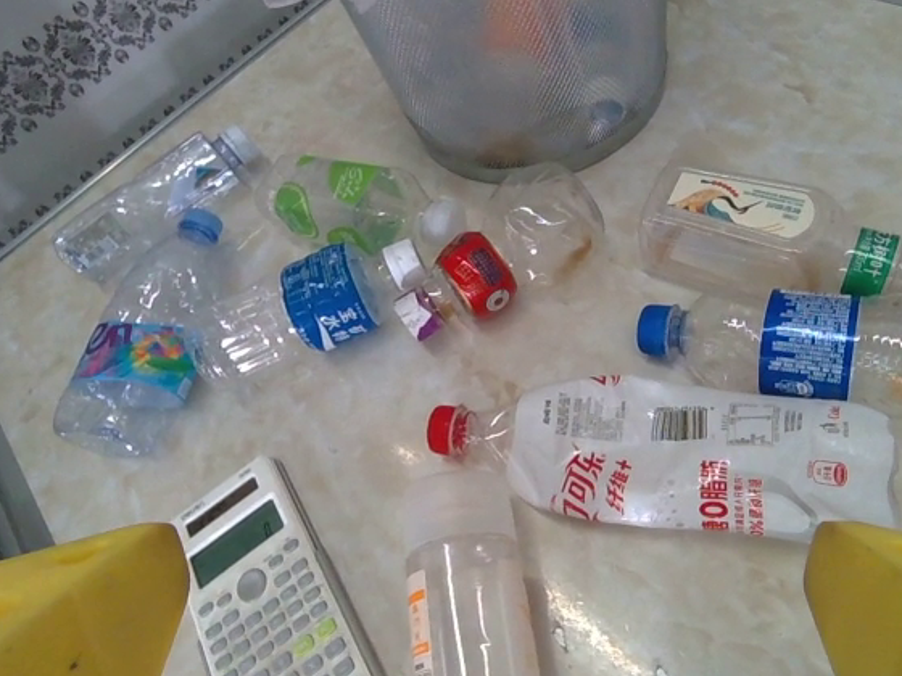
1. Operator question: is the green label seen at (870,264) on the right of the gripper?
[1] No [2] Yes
2
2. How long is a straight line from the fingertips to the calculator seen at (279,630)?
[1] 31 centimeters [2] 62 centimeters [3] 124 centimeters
1
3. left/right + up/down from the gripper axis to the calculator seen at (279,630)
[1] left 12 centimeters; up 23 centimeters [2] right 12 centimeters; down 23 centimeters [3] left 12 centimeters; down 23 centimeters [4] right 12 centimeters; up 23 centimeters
3
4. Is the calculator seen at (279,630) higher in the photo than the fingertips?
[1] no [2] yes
1
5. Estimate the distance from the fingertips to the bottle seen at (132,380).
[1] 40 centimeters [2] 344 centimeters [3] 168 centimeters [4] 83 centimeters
1
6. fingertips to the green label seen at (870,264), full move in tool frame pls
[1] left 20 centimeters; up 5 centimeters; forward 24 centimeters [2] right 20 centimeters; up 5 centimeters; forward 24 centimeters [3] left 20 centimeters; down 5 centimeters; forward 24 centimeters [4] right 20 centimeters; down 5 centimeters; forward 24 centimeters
4
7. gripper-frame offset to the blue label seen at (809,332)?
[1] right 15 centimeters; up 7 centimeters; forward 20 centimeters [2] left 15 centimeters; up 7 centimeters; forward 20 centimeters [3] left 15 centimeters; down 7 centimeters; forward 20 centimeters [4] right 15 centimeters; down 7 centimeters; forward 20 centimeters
4
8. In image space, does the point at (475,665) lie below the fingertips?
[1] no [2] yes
2
